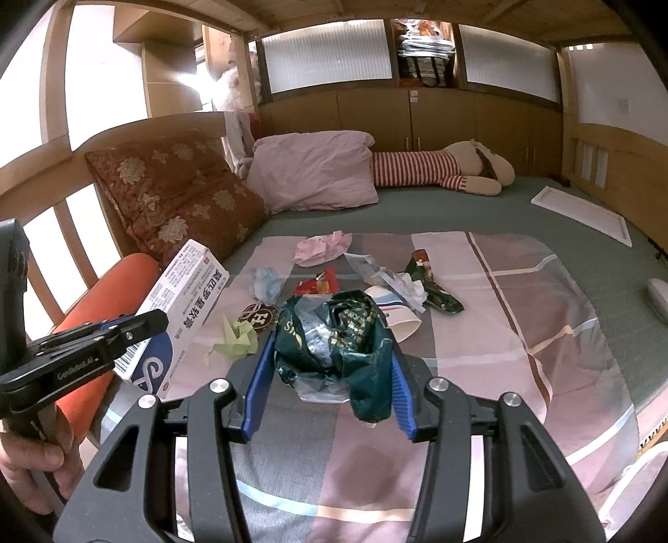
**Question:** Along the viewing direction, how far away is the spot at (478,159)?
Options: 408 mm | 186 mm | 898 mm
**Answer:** 898 mm

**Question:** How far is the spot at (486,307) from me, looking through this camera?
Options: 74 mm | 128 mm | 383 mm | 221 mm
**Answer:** 383 mm

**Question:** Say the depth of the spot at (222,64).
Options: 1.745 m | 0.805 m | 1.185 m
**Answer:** 1.185 m

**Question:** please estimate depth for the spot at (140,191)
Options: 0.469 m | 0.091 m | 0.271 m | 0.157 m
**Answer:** 0.469 m

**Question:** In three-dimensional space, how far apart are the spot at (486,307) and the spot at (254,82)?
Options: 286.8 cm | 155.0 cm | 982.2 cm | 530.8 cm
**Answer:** 155.0 cm

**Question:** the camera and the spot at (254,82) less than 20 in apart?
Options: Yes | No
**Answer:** No

